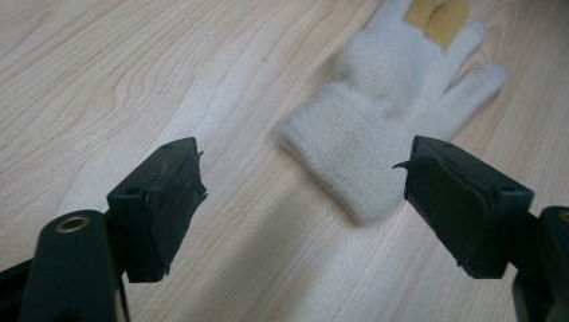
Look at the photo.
Give me the direct distance from the spot at x=117, y=219 to the spot at x=393, y=299. (in centimetres) -> 13.9
camera to the spot at x=348, y=286 distance pls
(in centimetres) -> 14.9
Compute the depth of the spot at x=117, y=219 in camera coordinates. (in centimetres) -> 7.0
The spot at x=23, y=200: more than 20 cm from the lens or not? -> No
How far apart, point to point, are the spot at x=348, y=286 and the spot at x=444, y=114 (centimetres)? -> 12.6
I need to know which of the spot at x=393, y=299 and the spot at x=444, y=114 is farther from the camera. -> spot at x=444, y=114
